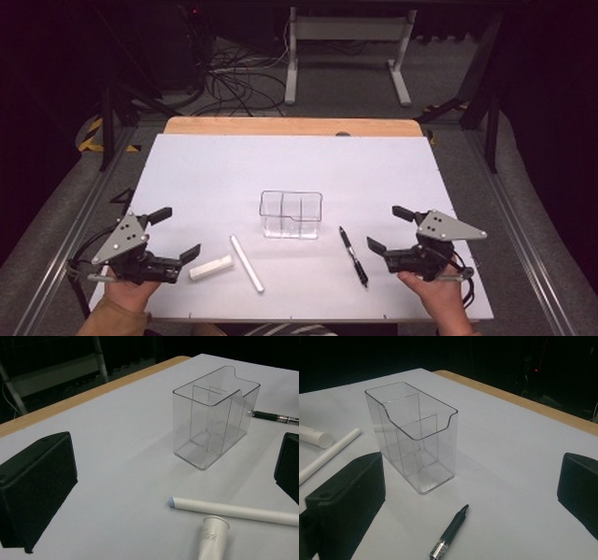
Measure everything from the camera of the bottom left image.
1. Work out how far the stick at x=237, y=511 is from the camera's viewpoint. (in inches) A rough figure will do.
About 9 in.
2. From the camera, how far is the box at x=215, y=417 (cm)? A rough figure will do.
About 23 cm.
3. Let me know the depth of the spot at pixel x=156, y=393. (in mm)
About 490 mm.
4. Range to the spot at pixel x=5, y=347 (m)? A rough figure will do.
About 1.53 m.
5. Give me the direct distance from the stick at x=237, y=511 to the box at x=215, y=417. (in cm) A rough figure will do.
About 11 cm.
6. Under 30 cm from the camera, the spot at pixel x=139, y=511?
Yes.
